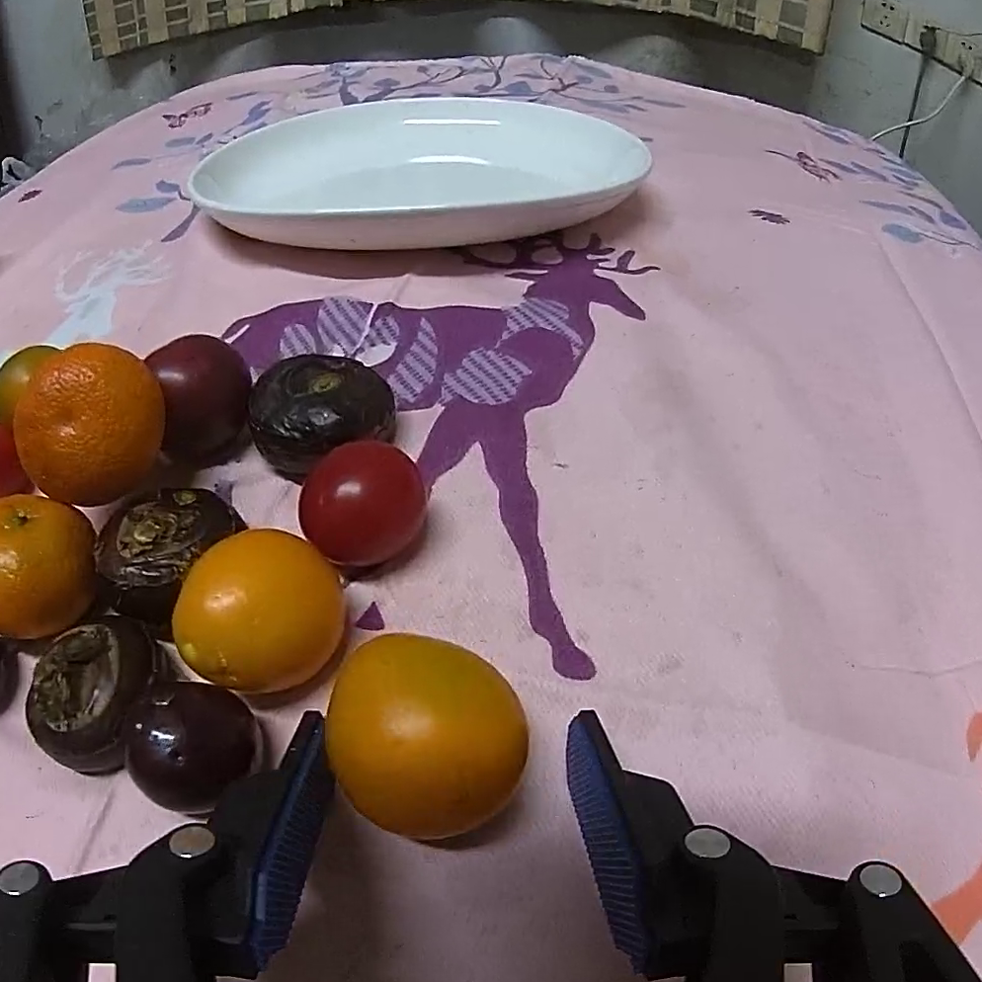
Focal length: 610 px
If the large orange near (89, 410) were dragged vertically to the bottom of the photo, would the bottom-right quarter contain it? no
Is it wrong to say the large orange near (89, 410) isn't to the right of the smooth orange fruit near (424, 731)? no
